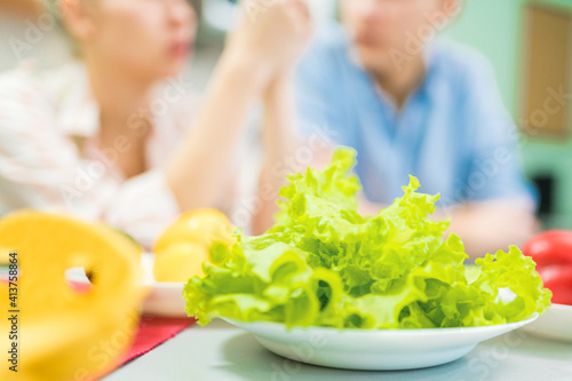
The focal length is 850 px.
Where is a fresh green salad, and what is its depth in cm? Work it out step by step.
Location: (362, 264)
Edge pixels: (211, 258), (540, 282)
Apparent size = sqrt((540 - 211)**2 + (282 - 258)**2) = 330 px
Physical size ~ 20.9 cm
Depth = focal length * physical size / apparent size = 850 * 20.9 / 330 = 53.8 cm
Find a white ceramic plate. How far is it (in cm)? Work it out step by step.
Location: (373, 343)
Edge pixels: (227, 320), (533, 320)
Apparent size = 533 - 227 = 306 px
Physical size ~ 19.1 cm
Depth = focal length * physical size / apparent size = 850 * 19.1 / 306 = 53.1 cm
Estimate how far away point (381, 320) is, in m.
0.518
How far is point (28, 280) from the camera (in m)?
0.443
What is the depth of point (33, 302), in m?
0.439
